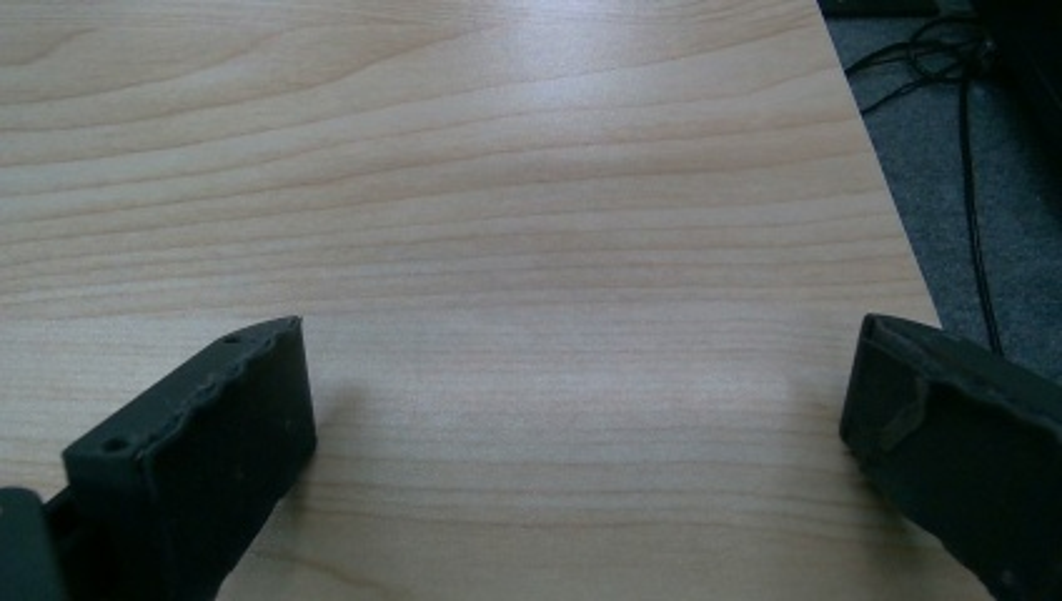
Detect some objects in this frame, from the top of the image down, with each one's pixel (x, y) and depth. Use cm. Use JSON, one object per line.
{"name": "black cable", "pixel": [917, 51], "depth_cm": 114.4}
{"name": "black cable", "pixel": [968, 161], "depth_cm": 101.6}

